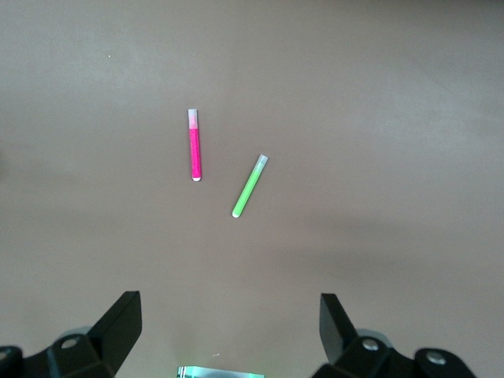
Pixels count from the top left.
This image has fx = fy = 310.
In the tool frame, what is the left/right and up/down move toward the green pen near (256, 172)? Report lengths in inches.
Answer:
Move the gripper 0.8 in to the right and 1.7 in up.
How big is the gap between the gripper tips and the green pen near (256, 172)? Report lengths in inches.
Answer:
17.0 in from the fingertips.
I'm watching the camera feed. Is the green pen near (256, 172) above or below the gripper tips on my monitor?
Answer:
The green pen near (256, 172) appears above the gripper tips in the picture.
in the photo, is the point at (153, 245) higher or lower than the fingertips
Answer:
The point at (153, 245) is higher in the photo.
